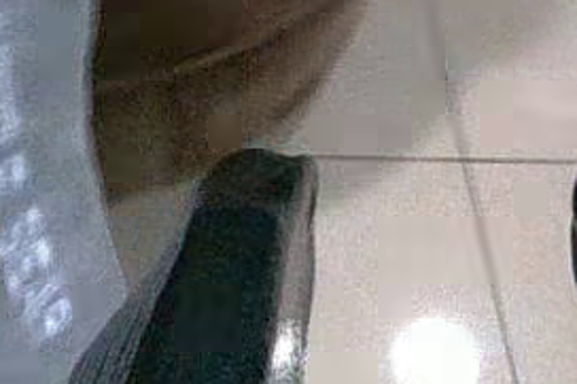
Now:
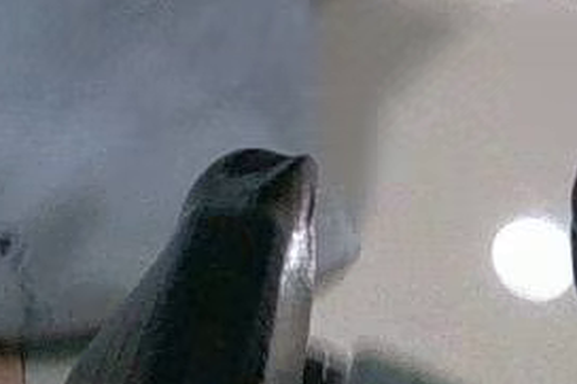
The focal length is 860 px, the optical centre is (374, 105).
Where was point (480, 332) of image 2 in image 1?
out of view
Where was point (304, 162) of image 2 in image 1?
on the gripper
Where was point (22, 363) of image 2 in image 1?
out of view
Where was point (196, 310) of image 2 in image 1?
on the gripper
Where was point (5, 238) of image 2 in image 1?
out of view
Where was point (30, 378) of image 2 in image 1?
out of view
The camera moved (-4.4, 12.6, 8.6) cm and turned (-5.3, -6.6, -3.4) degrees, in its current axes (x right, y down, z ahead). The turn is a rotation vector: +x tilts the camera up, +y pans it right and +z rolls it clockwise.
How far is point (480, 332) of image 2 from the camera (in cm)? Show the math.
In image 1: out of view, so can't triangulate
Depth ≈ 47.4 cm
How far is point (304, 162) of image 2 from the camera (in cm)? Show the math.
In image 1: it moves with the camera, so can't triangulate
Depth ≈ 9.7 cm
